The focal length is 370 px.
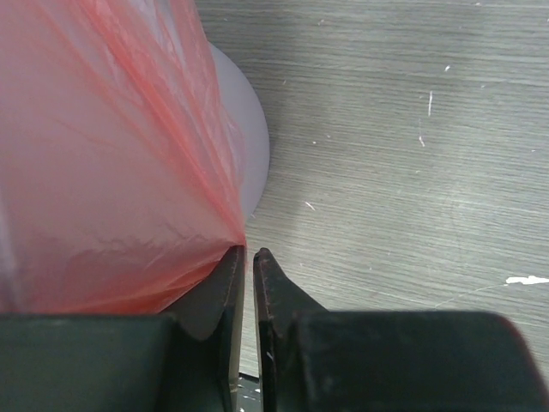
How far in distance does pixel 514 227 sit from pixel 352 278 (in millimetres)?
123

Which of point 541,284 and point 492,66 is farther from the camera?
point 541,284

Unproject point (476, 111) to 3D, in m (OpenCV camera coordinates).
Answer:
(0.140, -0.066, 0.265)

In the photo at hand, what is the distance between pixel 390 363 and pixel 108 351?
24 mm

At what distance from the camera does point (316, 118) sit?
287 millimetres

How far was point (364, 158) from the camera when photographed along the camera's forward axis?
0.940 ft

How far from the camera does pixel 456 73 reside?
0.858 feet

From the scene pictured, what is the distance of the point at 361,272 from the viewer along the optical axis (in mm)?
307

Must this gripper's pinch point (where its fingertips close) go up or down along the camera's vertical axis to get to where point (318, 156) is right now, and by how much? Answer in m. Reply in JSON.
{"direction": "up", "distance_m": 0.058}

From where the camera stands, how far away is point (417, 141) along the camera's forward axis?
10.88 inches

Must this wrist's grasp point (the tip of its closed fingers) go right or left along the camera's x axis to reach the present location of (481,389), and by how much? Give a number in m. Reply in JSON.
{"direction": "right", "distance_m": 0.028}

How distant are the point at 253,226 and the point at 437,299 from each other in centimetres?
15.9

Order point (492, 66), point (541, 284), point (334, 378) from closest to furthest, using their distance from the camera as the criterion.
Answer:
1. point (334, 378)
2. point (492, 66)
3. point (541, 284)

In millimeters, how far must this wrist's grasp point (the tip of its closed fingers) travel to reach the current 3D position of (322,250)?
170

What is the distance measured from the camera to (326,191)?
298 millimetres

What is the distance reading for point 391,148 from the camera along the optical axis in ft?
0.92

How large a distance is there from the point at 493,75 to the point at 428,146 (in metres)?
0.06

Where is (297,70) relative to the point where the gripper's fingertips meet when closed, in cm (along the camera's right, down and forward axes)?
(2.8, -12.2, 13.3)

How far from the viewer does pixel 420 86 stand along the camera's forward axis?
0.878ft

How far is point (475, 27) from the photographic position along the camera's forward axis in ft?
0.83

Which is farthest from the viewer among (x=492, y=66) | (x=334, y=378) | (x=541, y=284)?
(x=541, y=284)

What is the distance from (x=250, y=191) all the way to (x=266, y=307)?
211 mm

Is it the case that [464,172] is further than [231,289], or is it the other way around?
[464,172]

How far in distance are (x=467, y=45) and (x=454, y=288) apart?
0.18 meters

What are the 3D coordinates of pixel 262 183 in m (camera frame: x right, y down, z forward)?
(-0.011, -0.018, 0.302)

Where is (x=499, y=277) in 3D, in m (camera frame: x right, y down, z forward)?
(0.169, 0.054, 0.286)

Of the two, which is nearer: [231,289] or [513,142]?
[231,289]
